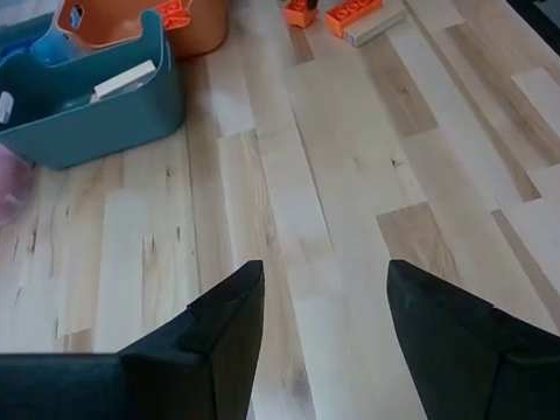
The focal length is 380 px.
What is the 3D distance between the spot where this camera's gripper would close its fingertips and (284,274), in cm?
21.6

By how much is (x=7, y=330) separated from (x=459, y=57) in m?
0.533

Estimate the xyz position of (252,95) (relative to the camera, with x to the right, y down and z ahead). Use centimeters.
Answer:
(-3.2, -13.5, 44.8)

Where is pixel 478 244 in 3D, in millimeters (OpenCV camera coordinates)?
(160, 28, 298)

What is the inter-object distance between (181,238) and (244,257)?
2.72 inches

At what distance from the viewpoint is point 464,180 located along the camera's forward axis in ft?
1.081

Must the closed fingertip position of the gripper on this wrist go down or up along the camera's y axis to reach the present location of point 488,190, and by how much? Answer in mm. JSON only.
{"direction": "up", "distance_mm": 37}

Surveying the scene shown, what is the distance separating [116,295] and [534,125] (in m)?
0.418

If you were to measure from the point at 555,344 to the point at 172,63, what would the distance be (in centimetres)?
43.6

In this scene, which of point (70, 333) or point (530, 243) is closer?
point (530, 243)

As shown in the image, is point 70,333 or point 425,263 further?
point 70,333

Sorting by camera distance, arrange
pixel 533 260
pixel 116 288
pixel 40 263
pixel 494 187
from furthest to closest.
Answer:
1. pixel 40 263
2. pixel 116 288
3. pixel 494 187
4. pixel 533 260

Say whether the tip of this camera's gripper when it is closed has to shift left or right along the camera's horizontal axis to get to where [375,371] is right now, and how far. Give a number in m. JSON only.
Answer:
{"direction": "right", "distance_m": 0.055}

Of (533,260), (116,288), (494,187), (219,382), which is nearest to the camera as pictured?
(219,382)

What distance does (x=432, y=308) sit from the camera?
0.077m

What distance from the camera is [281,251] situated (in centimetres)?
33.4

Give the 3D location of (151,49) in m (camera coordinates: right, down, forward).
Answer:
(-0.160, -0.199, 0.474)

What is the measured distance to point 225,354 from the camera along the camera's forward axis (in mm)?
66

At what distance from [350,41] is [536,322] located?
357 millimetres

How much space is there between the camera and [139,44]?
1.544 ft

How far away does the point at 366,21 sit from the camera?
0.456 meters

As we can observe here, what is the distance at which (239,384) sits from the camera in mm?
77

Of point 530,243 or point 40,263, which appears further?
point 40,263

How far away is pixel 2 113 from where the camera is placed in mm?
429

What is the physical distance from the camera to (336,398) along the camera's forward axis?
0.869 ft

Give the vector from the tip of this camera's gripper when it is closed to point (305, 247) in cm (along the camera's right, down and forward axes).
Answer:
(0.9, 1.3, 22.2)

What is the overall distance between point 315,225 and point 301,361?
116 millimetres
